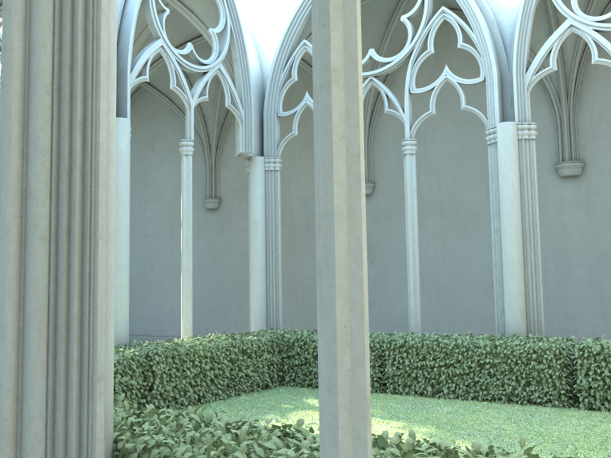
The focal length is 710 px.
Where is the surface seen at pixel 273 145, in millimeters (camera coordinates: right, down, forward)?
(-597, -1556, 13153)

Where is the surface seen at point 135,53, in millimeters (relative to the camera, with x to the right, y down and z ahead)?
(-3740, -3872, 15448)

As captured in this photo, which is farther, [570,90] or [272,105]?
[570,90]

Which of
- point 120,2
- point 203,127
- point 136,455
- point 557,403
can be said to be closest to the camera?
point 136,455

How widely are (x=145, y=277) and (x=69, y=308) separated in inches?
687

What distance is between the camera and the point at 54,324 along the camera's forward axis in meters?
3.35

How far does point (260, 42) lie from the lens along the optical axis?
14.4 m

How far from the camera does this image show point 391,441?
11.4 feet

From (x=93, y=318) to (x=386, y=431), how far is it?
1577 millimetres

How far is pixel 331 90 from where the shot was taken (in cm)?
267

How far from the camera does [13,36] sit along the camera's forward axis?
3391mm

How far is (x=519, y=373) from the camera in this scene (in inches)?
375

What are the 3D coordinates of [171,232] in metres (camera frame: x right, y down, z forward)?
(-3.79, 0.10, 20.00)

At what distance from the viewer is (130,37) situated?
1021cm

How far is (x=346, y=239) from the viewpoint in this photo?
2645mm

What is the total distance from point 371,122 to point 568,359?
879 cm

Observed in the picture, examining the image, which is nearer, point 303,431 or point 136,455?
point 136,455

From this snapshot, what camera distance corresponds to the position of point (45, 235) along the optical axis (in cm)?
336

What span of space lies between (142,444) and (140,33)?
1302 cm

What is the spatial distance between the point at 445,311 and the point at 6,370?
1319 cm

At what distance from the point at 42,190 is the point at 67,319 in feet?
2.08

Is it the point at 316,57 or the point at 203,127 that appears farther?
the point at 203,127

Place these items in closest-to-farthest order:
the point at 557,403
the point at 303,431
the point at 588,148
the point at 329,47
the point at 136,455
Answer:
the point at 329,47, the point at 136,455, the point at 303,431, the point at 557,403, the point at 588,148
